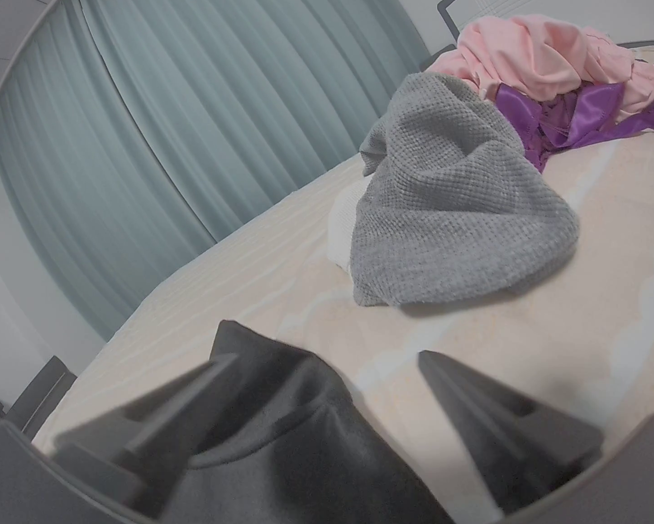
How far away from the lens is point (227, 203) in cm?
126.3

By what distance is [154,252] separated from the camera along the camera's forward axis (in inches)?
52.61

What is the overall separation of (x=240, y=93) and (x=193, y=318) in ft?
4.03

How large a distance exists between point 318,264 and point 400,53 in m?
1.52

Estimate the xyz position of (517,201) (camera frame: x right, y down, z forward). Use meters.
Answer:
(0.093, -0.028, 0.093)

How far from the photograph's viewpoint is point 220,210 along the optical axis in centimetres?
127.4

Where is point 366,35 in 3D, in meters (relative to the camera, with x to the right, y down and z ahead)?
(0.236, -1.270, 0.961)

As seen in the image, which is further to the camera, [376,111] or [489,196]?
[376,111]

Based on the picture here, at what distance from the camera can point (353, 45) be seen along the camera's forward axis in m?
0.98

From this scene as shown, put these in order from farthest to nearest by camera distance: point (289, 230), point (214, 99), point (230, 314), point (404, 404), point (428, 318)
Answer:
point (214, 99) > point (289, 230) > point (230, 314) > point (428, 318) > point (404, 404)

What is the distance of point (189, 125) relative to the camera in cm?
104.9

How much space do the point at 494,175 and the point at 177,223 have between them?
1556mm

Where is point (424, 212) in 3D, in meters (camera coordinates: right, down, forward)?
(0.054, -0.027, 0.122)

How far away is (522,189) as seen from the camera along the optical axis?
0.298 feet

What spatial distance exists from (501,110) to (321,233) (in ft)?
0.81

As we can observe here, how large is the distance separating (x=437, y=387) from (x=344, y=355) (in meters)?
0.06

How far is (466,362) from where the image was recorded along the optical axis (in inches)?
3.45

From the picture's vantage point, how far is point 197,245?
1347mm

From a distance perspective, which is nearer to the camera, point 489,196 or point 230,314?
point 489,196

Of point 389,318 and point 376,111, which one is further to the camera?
point 376,111

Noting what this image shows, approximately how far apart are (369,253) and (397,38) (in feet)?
5.22

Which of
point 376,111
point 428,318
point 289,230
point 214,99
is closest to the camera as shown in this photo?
point 428,318

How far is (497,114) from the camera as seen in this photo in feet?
0.38
